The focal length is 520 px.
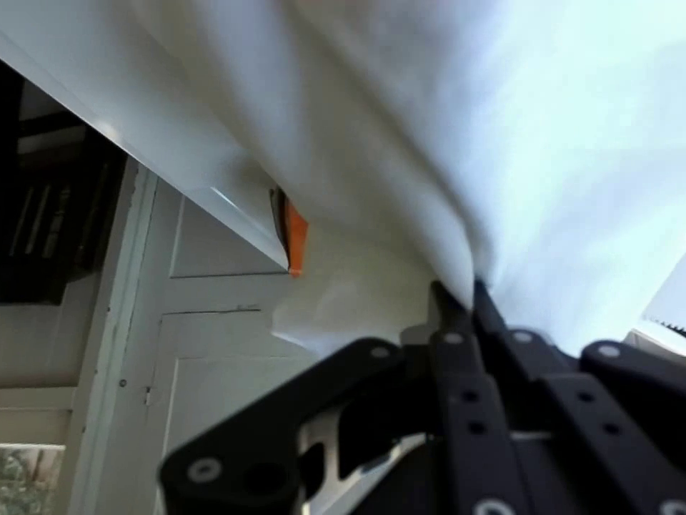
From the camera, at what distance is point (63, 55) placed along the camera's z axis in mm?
374

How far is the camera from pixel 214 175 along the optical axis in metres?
0.526

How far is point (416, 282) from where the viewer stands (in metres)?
0.167

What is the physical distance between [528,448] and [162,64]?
0.373 metres

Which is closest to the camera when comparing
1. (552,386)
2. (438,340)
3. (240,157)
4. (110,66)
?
(552,386)

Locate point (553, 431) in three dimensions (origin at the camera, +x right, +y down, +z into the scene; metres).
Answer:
(0.039, 0.032, 0.095)

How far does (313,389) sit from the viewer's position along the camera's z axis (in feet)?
0.348

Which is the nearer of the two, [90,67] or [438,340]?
[438,340]

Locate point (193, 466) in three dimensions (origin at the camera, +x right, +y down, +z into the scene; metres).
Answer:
(-0.024, 0.034, 0.086)

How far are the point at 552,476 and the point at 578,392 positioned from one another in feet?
0.062

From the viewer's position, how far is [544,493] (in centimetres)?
8.1

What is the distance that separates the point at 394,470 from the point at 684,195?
14.3 cm

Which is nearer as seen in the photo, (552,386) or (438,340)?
(552,386)

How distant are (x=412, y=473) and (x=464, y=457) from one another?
0.012 m

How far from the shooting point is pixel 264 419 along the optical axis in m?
0.097

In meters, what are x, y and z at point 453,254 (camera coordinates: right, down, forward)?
(0.031, -0.001, 0.147)

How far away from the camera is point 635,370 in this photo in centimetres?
11.0

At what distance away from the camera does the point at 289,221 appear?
409 mm

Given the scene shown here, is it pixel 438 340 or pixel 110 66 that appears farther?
pixel 110 66

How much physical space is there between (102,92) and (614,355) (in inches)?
16.23

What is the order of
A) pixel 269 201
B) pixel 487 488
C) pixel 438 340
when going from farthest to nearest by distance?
1. pixel 269 201
2. pixel 438 340
3. pixel 487 488

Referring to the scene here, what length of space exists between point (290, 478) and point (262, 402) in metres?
0.020

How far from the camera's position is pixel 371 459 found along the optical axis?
119mm
